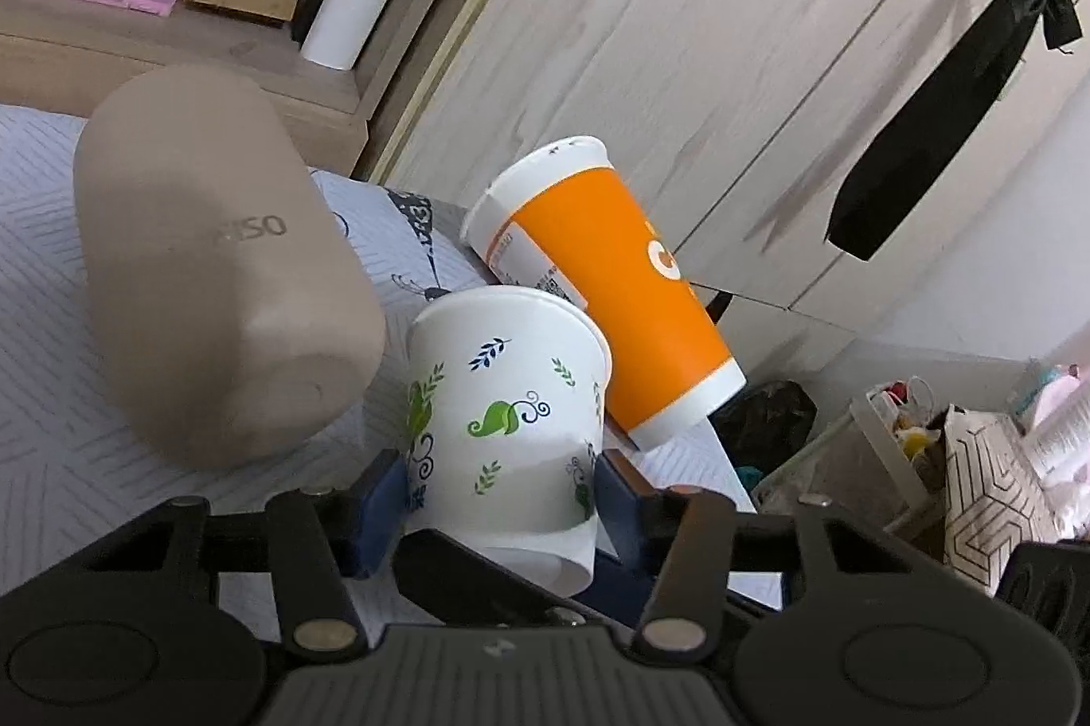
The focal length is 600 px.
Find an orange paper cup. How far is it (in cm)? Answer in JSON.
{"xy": [560, 226], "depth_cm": 25.2}
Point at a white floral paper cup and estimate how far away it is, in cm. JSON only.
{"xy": [512, 369], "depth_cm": 15.8}
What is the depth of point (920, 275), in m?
1.030
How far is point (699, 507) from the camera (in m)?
0.097
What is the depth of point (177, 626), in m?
0.056
